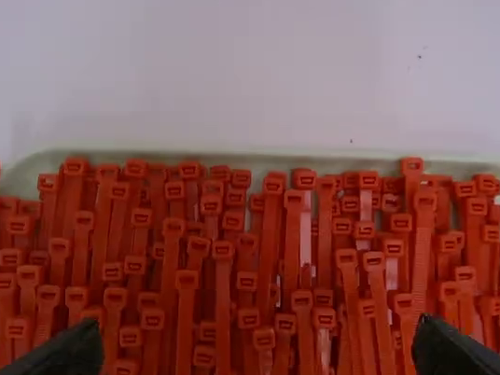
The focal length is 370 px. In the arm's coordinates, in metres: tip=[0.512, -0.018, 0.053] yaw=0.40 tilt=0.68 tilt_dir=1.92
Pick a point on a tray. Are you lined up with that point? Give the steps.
Tray: pixel (258, 155)
Spot straight below the gripper: (253, 318)
Gap right in the picture ≈ 0.003 m
Gap up in the picture ≈ 0.072 m
Picture right, in the arm's axes = (cos(yaw), sin(yaw)) = (cos(0.40), sin(0.40)) = (0.921, 0.389)
Picture up, in the arm's axes = (-sin(yaw), cos(yaw)) = (-0.389, 0.921)
Move = gap right × picture right + gap up × picture up = 0.003 × (0.921, 0.389) + 0.072 × (-0.389, 0.921) = (-0.025, 0.067) m
New position = tip + move = (0.512, -0.018) + (-0.025, 0.067) = (0.487, 0.049) m
Distance to move = √((-0.025)² + 0.067²) = 0.072 m
Lined up (within 0.02 m)? 0.072 ≥ 0.02, so no
